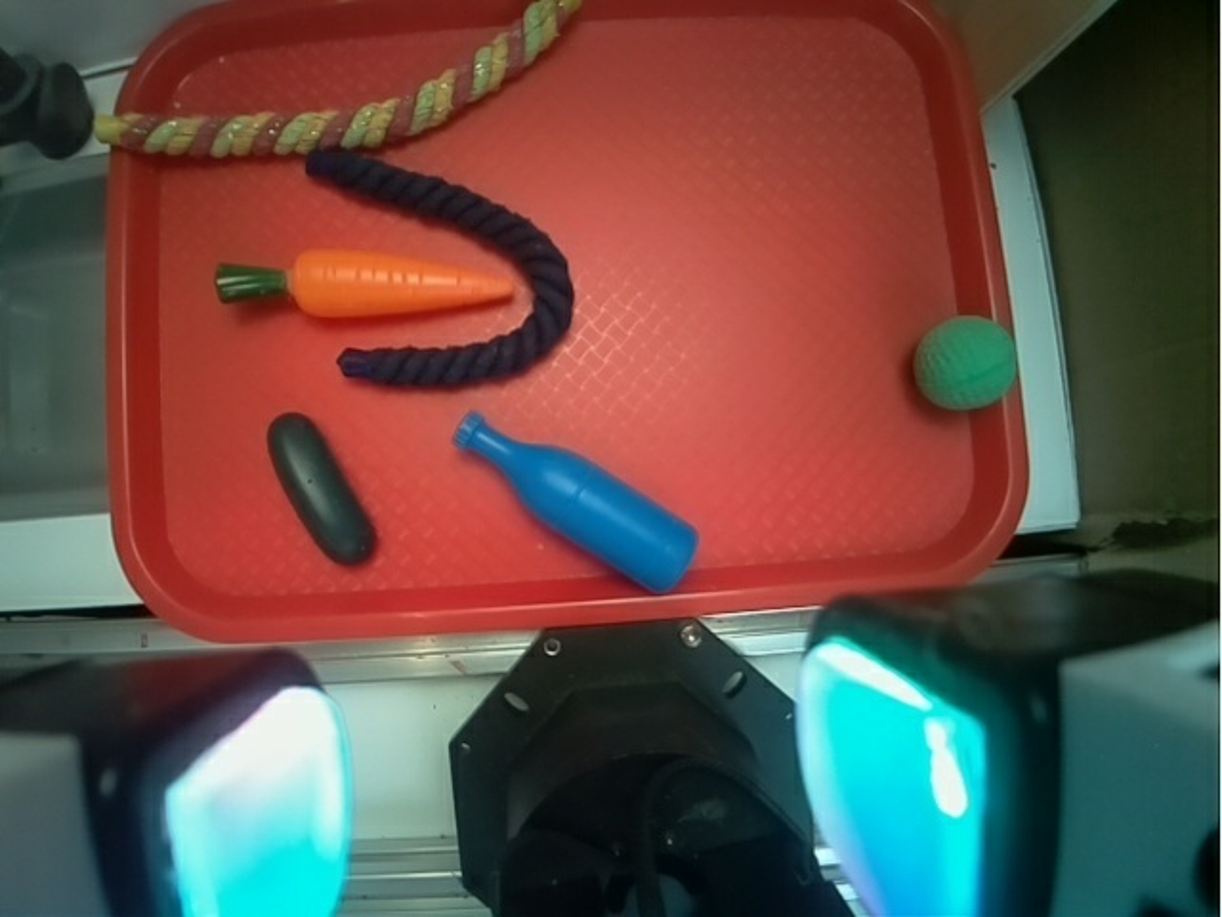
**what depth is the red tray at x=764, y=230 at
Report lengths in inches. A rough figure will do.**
11 in.

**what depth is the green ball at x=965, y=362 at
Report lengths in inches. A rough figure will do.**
10 in.

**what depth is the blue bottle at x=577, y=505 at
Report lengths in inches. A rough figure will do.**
10 in.

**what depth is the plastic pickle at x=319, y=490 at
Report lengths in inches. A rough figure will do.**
11 in.

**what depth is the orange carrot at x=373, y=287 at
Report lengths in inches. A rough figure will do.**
11 in.

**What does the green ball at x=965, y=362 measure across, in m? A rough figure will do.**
0.04 m.

